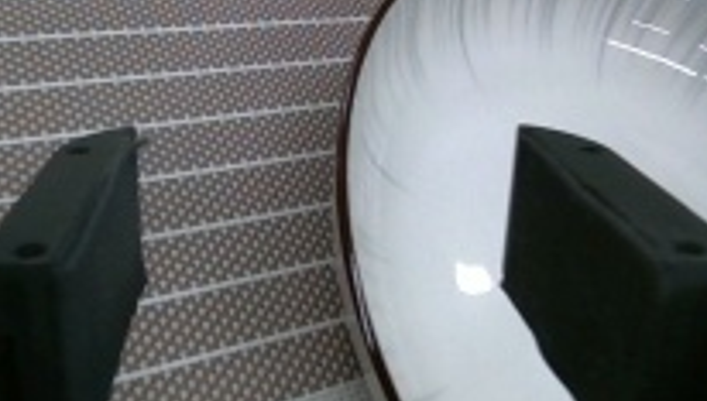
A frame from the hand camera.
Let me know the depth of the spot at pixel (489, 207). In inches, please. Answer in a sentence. I'd say 7.4 inches.
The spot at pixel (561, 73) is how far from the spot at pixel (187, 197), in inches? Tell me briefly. Best guess: 4.5 inches.
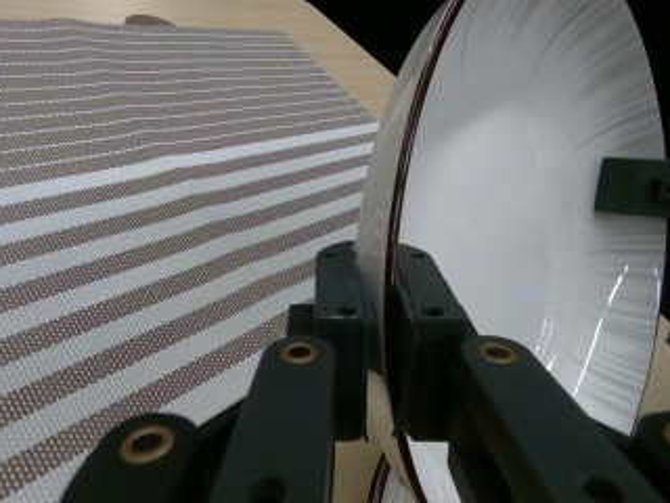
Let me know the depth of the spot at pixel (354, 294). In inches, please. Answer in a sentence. I'd say 3.4 inches.
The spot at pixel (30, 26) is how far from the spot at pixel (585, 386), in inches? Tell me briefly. Best guess: 15.8 inches.
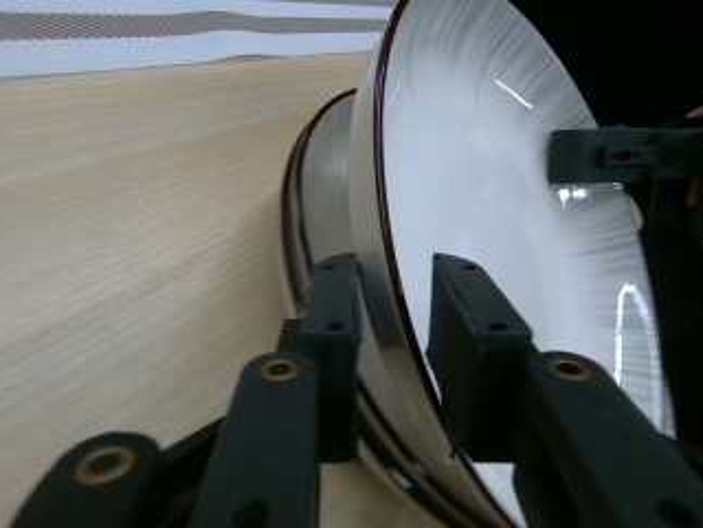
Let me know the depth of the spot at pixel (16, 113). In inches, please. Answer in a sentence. I'd say 5.5 inches.
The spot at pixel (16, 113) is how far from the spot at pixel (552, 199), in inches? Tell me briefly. Best guess: 7.7 inches.
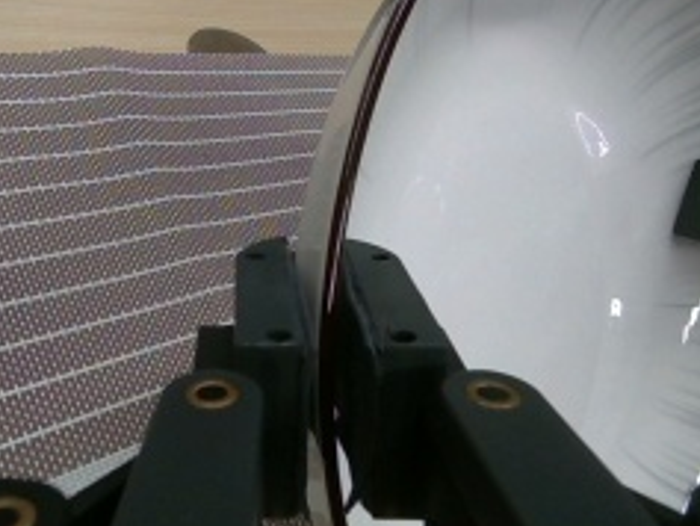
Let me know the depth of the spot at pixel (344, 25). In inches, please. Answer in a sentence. I'd say 14.7 inches.
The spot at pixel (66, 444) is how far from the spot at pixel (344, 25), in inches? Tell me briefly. Best guess: 11.5 inches.
